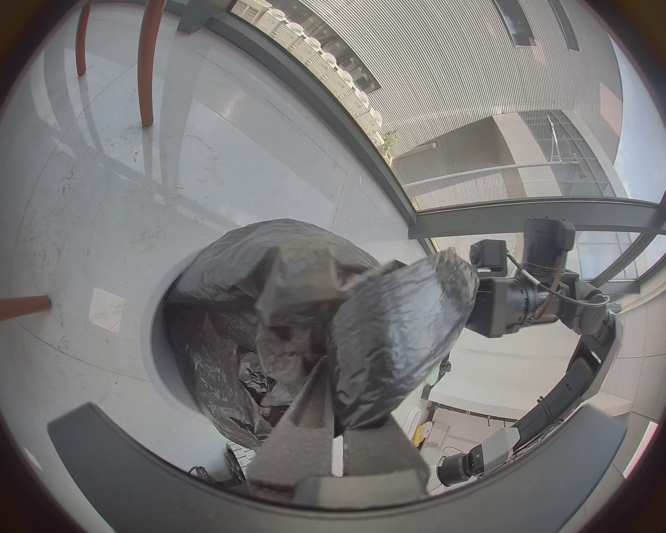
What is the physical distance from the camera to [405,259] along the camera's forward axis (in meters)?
1.099

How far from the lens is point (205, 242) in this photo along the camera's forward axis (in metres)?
0.337

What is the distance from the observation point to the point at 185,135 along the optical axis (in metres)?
0.275
